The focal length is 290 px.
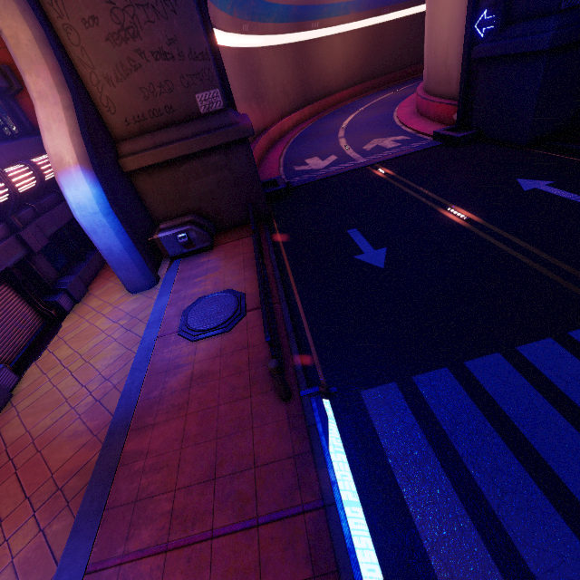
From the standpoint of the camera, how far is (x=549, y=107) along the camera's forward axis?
12.7m

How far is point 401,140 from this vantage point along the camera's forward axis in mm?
19312

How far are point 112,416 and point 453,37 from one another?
2531 cm

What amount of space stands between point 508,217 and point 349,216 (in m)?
5.41

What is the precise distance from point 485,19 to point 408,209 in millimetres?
11465

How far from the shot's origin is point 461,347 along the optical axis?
6.03m

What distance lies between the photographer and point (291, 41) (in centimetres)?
3309

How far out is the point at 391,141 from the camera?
64.5 feet

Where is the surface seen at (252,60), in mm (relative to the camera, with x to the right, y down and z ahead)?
(-3366, -20560, 25953)

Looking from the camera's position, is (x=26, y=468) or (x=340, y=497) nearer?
(x=340, y=497)

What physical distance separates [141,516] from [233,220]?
36.2 ft

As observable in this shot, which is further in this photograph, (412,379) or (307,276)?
(307,276)

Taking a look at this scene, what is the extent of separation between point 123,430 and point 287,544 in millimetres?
4076

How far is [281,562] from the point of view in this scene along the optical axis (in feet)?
12.7

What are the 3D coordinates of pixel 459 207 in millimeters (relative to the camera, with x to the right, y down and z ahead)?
(6165, -2992, 10578)

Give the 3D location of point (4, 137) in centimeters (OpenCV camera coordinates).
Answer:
(-1050, -563, 1069)

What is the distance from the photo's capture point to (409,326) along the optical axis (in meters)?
6.78

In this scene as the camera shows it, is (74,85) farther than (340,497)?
Yes

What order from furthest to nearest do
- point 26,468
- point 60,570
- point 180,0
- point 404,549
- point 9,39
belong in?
point 180,0, point 9,39, point 26,468, point 60,570, point 404,549

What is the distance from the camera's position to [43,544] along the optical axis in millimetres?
4730

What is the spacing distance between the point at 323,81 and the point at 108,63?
3655 cm

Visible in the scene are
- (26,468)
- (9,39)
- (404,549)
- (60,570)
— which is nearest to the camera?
(404,549)

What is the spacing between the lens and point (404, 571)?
369cm
